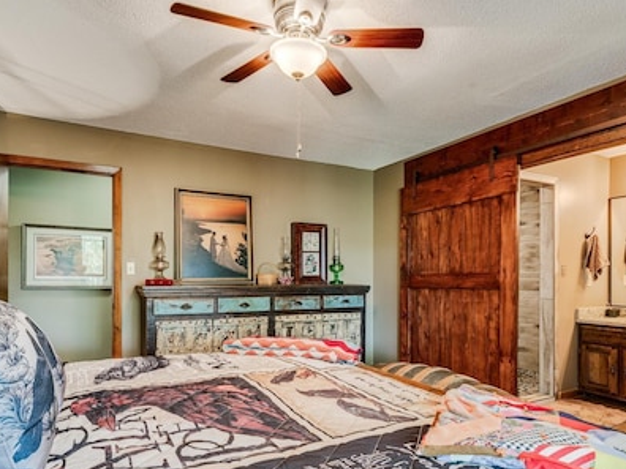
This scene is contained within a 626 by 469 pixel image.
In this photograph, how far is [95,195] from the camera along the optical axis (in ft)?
15.0

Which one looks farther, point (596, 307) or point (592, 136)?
point (596, 307)

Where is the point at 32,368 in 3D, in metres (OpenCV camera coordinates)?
(-0.66, 0.32, 0.97)

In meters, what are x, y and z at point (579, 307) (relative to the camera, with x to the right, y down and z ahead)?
(2.76, 0.77, 4.17)

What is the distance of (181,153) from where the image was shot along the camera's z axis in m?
4.02

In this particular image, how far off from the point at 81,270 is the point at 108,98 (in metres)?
2.13

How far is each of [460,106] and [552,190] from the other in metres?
1.73

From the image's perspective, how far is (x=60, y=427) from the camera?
1.17 m

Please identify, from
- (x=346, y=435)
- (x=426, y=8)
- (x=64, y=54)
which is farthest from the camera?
(x=64, y=54)

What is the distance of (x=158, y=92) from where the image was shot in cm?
297

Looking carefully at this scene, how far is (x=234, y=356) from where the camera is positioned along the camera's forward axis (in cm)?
221

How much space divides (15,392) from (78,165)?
123 inches

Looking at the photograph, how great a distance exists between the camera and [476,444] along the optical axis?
3.15ft

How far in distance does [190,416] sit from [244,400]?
0.70 feet

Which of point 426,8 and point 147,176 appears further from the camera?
point 147,176

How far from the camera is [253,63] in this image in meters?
2.14

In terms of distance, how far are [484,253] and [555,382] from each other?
5.38 ft

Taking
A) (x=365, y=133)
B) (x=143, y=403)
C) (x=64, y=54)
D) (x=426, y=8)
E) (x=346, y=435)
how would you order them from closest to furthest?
(x=346, y=435) < (x=143, y=403) < (x=426, y=8) < (x=64, y=54) < (x=365, y=133)

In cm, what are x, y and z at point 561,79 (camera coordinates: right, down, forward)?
(161, -98, 276)

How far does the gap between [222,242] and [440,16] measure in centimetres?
275

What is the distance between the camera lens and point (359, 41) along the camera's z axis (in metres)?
1.93

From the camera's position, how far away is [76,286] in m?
4.34
